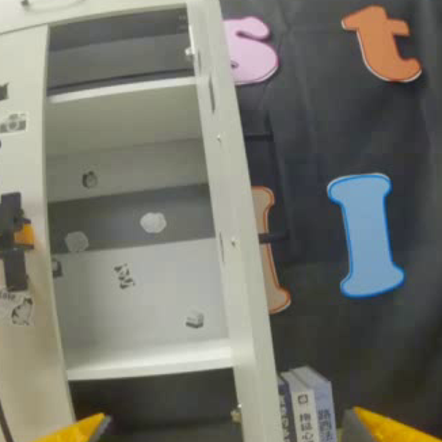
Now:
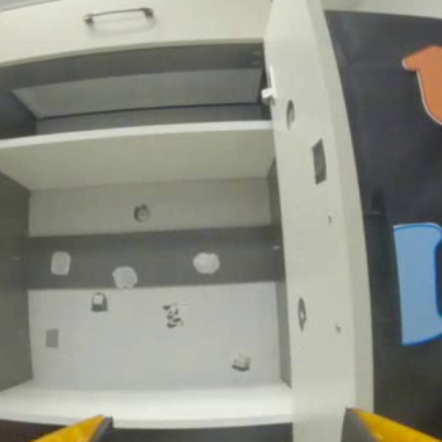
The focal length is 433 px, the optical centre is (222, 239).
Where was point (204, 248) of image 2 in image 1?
[149, 209]
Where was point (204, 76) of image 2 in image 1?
[134, 44]
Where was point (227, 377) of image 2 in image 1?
[181, 334]
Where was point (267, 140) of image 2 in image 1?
[195, 96]
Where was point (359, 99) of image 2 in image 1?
[299, 60]
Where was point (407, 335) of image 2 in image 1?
[359, 288]
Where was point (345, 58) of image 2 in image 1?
[283, 23]
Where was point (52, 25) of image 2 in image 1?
out of view
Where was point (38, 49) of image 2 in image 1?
out of view
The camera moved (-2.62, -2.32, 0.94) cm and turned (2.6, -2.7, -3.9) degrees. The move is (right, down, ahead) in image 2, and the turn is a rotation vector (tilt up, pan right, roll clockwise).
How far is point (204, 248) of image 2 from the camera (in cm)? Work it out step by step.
Same point in image 1: (149, 209)
Lens distortion: too large to triangulate
Depth ≈ 32.9 cm
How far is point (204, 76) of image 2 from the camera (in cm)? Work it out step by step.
Same point in image 1: (134, 44)
Lens distortion: too large to triangulate
Depth ≈ 29.1 cm
